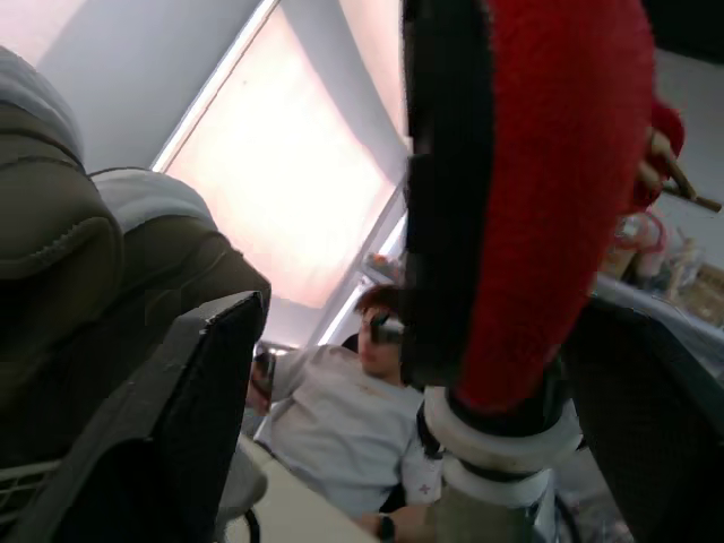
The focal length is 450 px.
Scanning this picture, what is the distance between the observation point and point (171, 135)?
3.198 ft

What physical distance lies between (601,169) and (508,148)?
0.014 meters

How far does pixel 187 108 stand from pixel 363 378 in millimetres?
726

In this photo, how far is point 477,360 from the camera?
8.4cm

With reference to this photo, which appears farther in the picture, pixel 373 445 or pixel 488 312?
pixel 373 445

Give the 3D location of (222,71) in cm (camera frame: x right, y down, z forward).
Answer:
(-31.8, -44.5, 99.1)

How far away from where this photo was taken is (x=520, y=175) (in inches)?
2.79

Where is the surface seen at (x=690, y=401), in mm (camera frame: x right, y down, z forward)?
(46, 18, 62)

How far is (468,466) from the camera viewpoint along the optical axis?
0.206 meters

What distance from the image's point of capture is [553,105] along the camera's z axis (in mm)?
67

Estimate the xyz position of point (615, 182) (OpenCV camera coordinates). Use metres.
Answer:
(0.039, -0.014, 0.069)

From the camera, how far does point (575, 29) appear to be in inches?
2.55

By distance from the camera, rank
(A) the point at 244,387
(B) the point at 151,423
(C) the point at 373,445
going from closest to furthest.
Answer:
(B) the point at 151,423, (A) the point at 244,387, (C) the point at 373,445

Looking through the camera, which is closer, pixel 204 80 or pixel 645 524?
pixel 645 524

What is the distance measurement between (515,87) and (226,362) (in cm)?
6.6

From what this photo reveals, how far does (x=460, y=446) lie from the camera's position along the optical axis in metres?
0.198

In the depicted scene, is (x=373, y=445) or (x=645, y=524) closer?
(x=645, y=524)

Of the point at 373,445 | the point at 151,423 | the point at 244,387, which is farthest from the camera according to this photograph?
the point at 373,445

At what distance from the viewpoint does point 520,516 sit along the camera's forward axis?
0.207m

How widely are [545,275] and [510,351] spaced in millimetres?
16

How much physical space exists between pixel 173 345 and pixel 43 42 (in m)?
1.005

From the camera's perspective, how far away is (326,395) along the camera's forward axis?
3.339 ft

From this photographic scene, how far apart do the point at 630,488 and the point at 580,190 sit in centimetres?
5.1
